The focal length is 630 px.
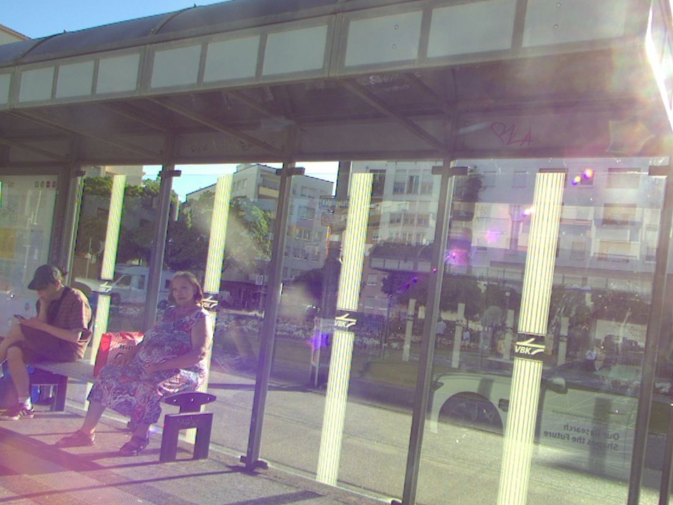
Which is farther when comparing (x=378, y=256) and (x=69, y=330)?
(x=378, y=256)

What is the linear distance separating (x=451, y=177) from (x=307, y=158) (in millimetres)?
1139

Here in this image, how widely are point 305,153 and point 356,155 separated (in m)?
0.44

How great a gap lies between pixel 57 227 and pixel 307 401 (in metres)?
4.79

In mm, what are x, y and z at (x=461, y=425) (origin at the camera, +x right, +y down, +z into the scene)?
(1955, 2582, 9516)

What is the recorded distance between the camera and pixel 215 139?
5.22 m

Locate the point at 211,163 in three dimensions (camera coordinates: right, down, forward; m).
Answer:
(-0.99, -0.67, 5.15)

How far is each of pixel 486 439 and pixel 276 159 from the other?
17.7 ft

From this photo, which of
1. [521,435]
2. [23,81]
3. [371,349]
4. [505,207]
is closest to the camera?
[23,81]

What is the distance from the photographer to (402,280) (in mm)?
35843

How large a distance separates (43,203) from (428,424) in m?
5.79

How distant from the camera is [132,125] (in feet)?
18.9

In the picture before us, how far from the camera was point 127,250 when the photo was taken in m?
43.3

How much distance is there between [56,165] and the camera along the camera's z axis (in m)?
6.39

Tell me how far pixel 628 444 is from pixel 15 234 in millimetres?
8717

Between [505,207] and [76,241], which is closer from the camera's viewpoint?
[76,241]

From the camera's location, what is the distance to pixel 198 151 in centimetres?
533

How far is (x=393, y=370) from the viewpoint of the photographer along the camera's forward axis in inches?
623

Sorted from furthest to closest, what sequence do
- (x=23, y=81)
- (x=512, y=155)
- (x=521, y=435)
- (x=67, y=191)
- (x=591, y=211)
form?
(x=591, y=211) > (x=521, y=435) > (x=67, y=191) > (x=23, y=81) > (x=512, y=155)

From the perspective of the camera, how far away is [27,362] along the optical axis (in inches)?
202

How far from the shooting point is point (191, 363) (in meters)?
4.59

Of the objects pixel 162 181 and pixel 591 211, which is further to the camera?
pixel 591 211

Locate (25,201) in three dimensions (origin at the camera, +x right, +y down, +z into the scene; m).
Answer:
(-3.09, -0.47, 6.49)
